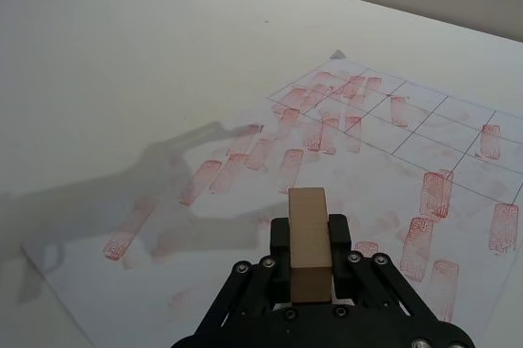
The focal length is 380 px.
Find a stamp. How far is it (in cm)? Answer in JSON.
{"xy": [310, 240], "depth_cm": 16.0}
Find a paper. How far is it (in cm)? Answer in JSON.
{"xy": [367, 134], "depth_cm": 27.4}
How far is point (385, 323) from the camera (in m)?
0.104
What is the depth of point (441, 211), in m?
0.218
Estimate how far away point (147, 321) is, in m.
0.168
